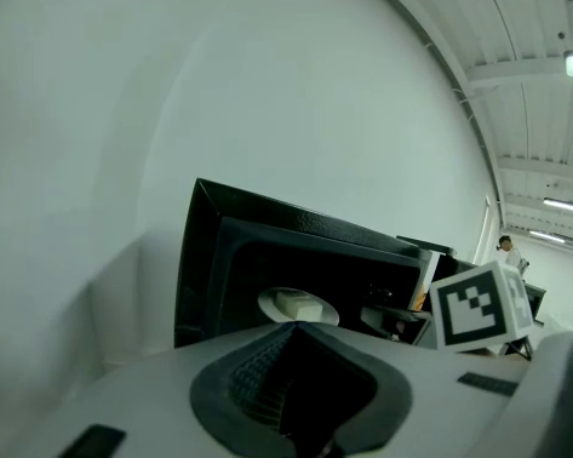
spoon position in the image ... not found
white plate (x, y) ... (275, 308)
